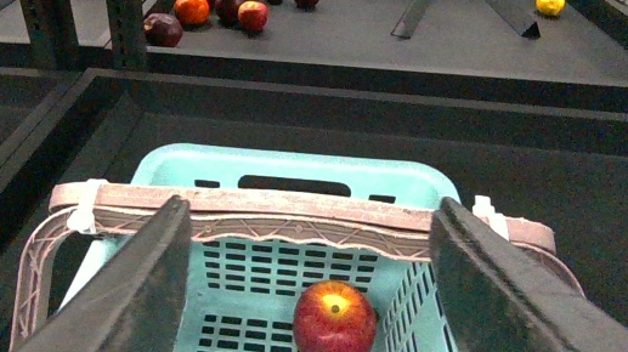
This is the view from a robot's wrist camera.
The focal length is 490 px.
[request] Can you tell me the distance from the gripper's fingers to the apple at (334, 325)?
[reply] 386 millimeters
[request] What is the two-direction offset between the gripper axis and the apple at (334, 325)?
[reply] right: 56 millimeters, down: 323 millimeters
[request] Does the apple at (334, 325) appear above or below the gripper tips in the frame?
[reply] below
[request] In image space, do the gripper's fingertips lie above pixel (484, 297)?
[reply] yes
